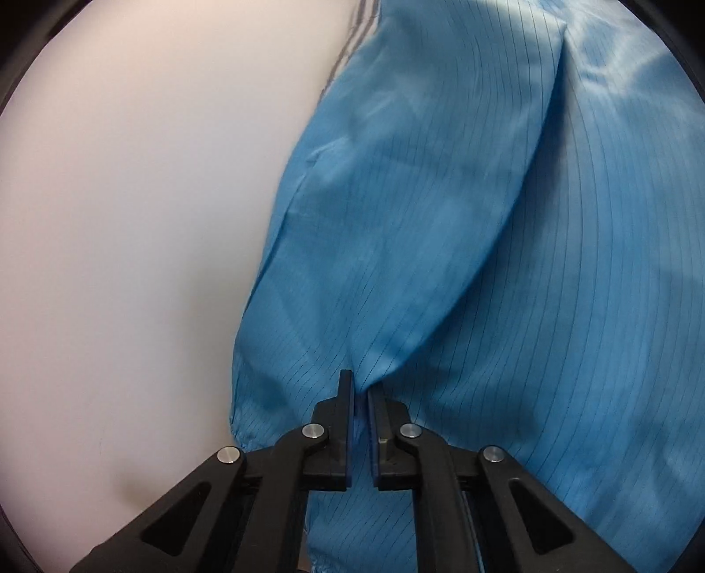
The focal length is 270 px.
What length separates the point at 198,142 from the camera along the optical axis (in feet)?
0.669

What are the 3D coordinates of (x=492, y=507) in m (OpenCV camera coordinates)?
(0.036, 0.053, 0.048)

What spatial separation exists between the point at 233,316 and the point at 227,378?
0.070 metres

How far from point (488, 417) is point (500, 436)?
0.010m

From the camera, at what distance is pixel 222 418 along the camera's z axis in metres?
0.266

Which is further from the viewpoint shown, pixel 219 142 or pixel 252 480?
pixel 219 142

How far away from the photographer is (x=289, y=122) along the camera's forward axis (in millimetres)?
261

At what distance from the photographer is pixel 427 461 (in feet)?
0.213

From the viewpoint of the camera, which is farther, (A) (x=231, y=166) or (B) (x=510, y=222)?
(A) (x=231, y=166)

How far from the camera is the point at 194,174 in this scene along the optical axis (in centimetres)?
21.1

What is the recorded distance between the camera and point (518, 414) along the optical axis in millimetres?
85

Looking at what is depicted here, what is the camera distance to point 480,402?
10.0 centimetres

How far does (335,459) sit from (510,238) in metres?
0.110

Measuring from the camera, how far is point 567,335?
75 millimetres

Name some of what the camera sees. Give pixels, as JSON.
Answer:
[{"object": "garment", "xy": [462, 221]}]

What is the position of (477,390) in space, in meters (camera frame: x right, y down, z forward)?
(0.052, 0.037, 0.102)

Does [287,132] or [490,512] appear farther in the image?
[287,132]

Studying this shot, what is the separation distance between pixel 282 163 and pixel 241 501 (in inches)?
11.96
